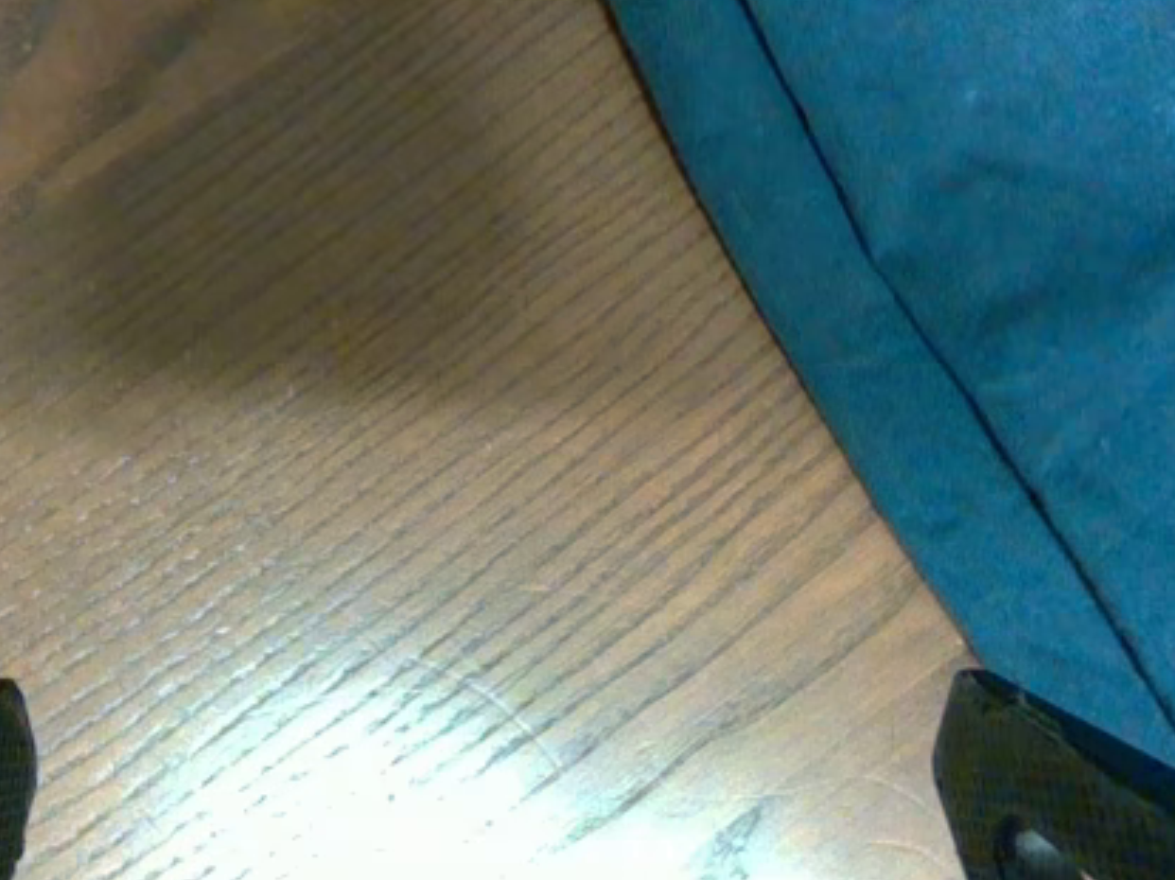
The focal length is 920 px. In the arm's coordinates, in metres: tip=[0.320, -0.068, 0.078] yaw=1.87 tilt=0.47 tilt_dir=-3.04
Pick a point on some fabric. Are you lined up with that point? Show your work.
Fabric: pixel (1031, 117)
Where the gripper would land: (434, 607)
Error right in the image ≈ 0.117 m
Error up in the image ≈ 0.097 m
Image right, in the arm's axes = (cos(yaw), sin(yaw)) = (cos(1.87), sin(1.87)) = (-0.295, 0.956)
Image up, in the arm's axes = (-sin(yaw), cos(yaw)) = (-0.956, -0.295)
Move = error right · image right + error up · image up = 0.117 · (-0.295, 0.956) + 0.097 · (-0.956, -0.295) = (-0.127, 0.083) m
Target = tip + move = (0.320, -0.068) + (-0.127, 0.083) = (0.193, 0.015) m
Length of the move = √((-0.127)² + 0.083²) = 0.152 m
Lined up (within 0.02 m)? 0.152 ≥ 0.02, so no
